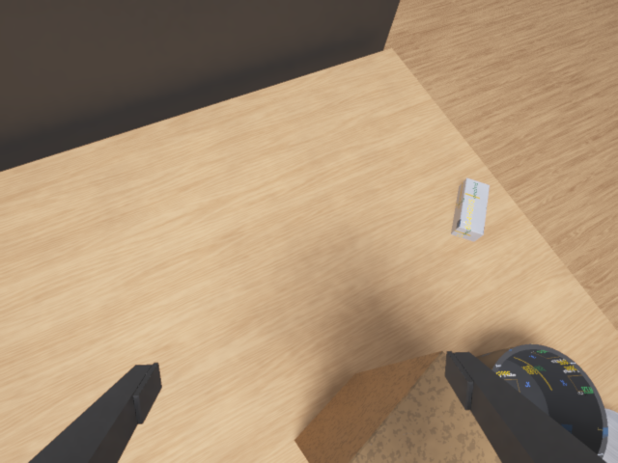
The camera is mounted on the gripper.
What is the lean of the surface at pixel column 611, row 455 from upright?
About 90°
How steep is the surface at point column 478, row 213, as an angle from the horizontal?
About 0°
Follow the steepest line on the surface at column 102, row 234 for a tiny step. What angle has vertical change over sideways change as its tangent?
About 0°
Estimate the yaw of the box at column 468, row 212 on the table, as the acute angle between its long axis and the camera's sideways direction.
About 72°
